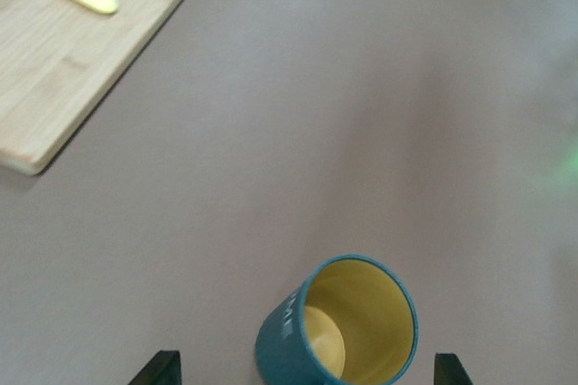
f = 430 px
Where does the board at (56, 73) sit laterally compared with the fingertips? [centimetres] 20.8 cm to the left.
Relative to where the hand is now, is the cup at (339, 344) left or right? Right.
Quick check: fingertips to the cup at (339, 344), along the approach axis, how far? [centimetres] 16.8 cm.
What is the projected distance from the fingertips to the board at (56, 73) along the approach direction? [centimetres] 18.1 cm.
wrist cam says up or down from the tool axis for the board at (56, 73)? Up.
